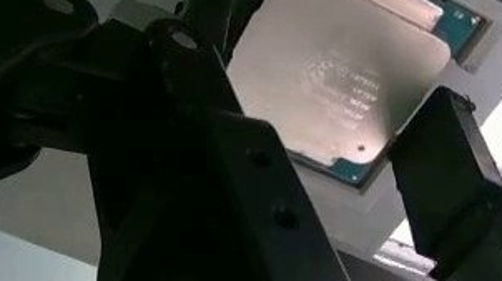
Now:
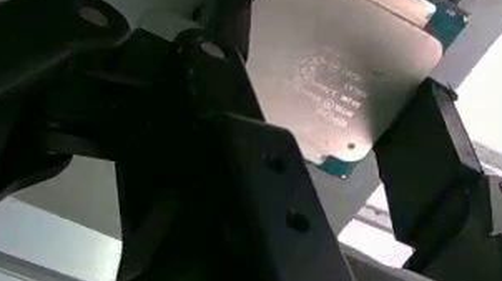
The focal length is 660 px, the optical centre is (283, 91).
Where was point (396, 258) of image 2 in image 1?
out of view
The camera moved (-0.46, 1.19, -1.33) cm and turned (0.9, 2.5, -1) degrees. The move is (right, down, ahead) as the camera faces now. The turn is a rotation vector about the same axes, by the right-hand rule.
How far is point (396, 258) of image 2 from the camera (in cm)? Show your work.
Same point in image 1: out of view, so can't triangulate
Depth ≈ 23.0 cm
